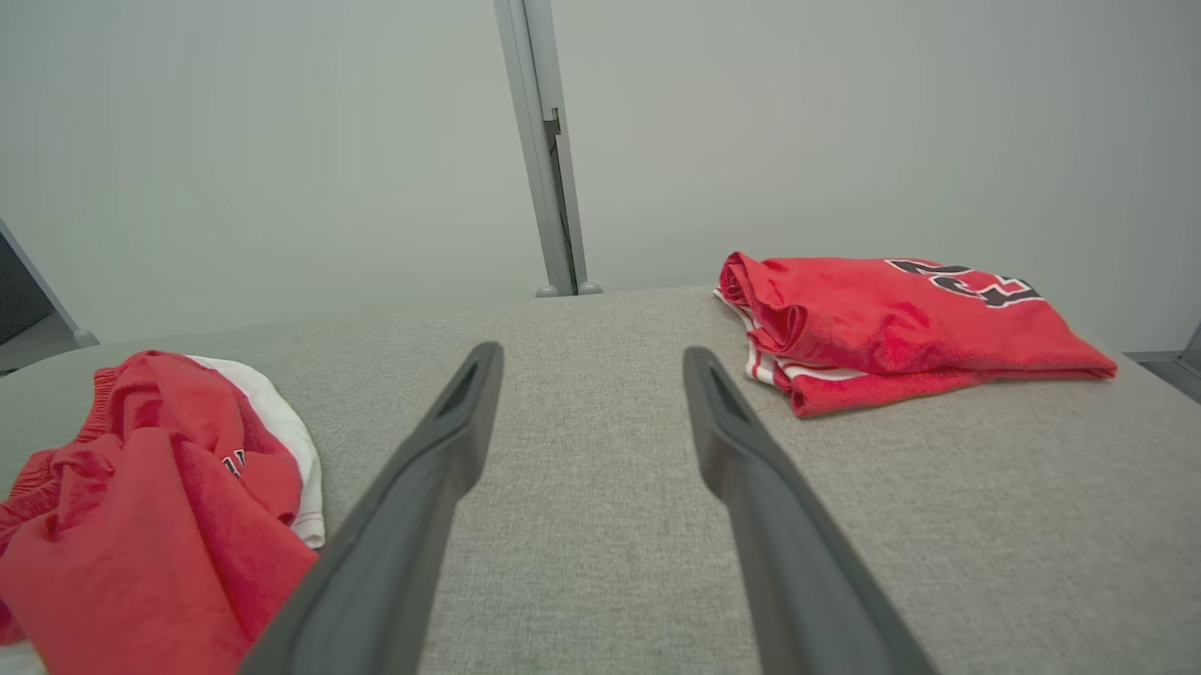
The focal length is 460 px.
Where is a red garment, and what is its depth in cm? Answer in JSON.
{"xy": [923, 326], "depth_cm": 27.4}
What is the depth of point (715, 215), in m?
0.67
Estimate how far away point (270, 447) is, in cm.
25.3
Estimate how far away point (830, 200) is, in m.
0.65
